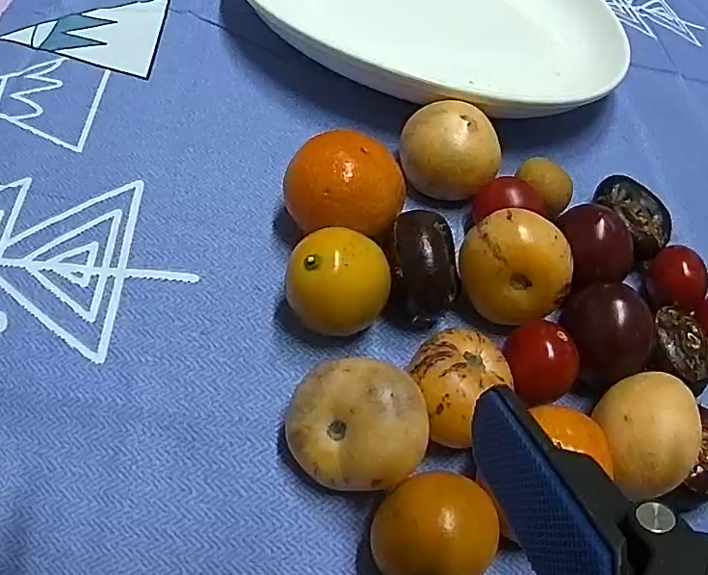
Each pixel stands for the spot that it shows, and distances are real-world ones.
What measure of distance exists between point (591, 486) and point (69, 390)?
0.168 meters

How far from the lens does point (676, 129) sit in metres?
0.342

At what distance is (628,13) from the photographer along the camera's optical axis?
431 mm

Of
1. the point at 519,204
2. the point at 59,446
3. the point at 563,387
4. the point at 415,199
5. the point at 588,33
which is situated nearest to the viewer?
the point at 59,446

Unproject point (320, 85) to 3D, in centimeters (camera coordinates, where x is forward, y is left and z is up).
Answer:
(30.1, 1.6, 10.6)

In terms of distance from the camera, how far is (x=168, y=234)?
0.230 metres

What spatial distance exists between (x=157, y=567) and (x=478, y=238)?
0.508 ft

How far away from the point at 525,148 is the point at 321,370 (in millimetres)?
185

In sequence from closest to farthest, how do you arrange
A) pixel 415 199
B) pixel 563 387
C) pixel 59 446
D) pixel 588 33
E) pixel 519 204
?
pixel 59 446, pixel 563 387, pixel 519 204, pixel 415 199, pixel 588 33

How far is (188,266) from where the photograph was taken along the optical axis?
0.224 meters

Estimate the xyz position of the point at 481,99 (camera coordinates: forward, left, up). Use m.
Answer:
(0.259, -0.061, 0.084)

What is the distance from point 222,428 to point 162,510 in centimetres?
3.5

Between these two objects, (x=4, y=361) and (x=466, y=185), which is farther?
(x=466, y=185)

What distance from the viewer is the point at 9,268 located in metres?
0.207

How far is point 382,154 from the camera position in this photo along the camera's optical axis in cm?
22.9

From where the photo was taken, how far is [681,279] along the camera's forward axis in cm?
23.7

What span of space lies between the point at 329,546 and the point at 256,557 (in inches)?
0.91

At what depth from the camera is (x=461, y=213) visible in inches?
10.47

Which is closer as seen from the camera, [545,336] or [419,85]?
[545,336]

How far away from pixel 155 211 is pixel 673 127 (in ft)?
1.064

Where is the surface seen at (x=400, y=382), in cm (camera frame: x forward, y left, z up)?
(17.3, -1.4, -2.8)

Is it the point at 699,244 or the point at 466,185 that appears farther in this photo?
the point at 699,244

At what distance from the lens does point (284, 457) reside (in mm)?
190
